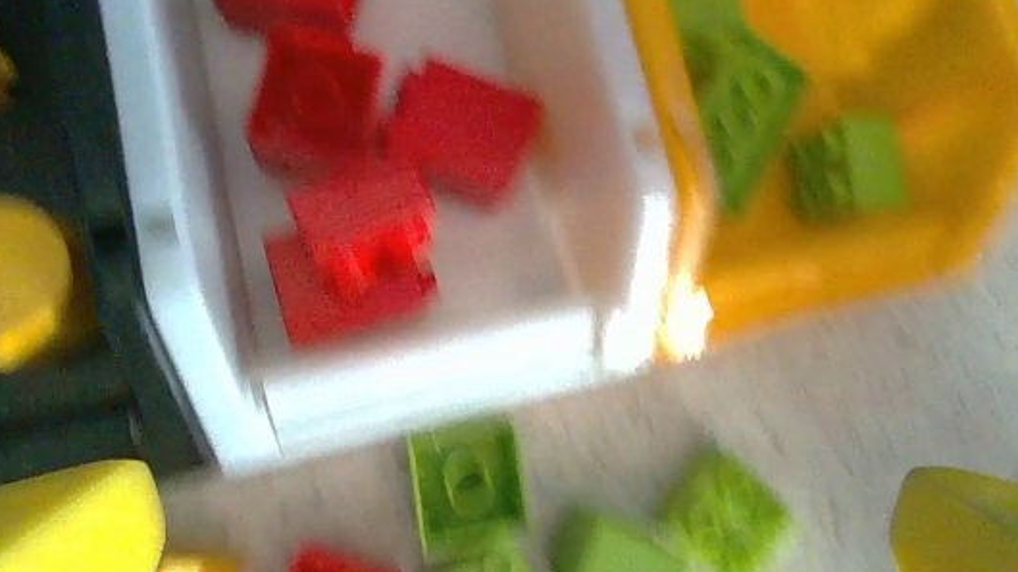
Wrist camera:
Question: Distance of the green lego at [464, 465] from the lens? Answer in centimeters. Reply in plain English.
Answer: The depth of the green lego at [464, 465] is 21.5 cm.

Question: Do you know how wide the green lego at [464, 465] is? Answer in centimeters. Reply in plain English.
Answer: The estimated width of the green lego at [464, 465] is 3.1 cm.

